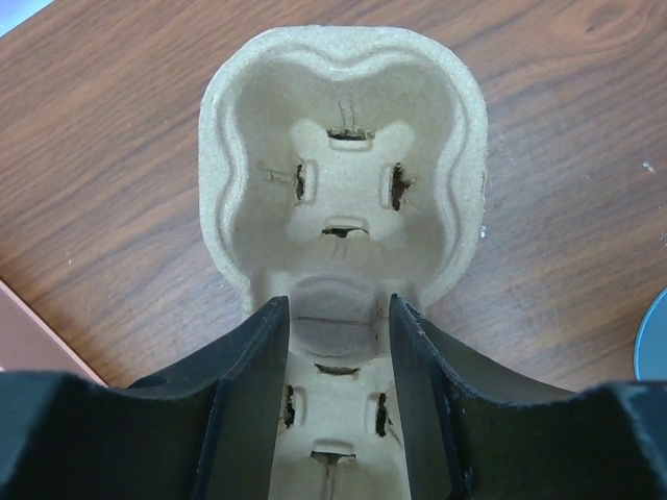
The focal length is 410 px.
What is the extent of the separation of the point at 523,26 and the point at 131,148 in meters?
0.218

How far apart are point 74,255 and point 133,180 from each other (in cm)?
5.9

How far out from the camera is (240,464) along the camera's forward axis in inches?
3.21

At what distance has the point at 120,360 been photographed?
244 millimetres

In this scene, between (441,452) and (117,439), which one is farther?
(441,452)

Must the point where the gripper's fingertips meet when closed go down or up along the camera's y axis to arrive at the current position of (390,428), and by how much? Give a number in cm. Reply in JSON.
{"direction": "down", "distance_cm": 6.3}

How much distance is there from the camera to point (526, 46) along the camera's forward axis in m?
0.203

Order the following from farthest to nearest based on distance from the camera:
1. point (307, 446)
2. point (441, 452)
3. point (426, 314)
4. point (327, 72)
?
1. point (426, 314)
2. point (307, 446)
3. point (327, 72)
4. point (441, 452)

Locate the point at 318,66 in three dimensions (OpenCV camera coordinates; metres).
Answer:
(-0.008, -0.065, 0.139)

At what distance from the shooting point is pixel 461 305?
21.9 centimetres

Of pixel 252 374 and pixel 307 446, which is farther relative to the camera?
pixel 307 446

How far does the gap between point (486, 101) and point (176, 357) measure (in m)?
0.222

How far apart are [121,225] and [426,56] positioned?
192 mm

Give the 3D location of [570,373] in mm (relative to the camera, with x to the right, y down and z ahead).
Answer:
(122, 62, 216)

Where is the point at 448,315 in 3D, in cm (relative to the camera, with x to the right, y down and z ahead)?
(5.7, 3.1, 22.0)

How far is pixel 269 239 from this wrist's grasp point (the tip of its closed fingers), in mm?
38

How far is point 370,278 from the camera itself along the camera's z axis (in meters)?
0.152

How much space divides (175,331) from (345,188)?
5.47 inches

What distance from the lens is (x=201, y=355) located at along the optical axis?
0.299 feet

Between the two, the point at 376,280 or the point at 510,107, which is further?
the point at 510,107

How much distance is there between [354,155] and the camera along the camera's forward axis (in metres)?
0.171

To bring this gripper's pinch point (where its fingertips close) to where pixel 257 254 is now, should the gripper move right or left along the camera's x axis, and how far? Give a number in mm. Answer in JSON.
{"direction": "left", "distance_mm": 30}

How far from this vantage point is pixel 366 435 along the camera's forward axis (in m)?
0.194

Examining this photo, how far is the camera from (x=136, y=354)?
242 mm

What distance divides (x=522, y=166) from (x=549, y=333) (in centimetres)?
8.9

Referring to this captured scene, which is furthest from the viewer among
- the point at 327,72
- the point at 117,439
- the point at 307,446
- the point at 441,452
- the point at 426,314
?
the point at 426,314

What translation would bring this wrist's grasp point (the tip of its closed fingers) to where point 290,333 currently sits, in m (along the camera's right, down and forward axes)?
(-0.018, 0.012, 0.007)
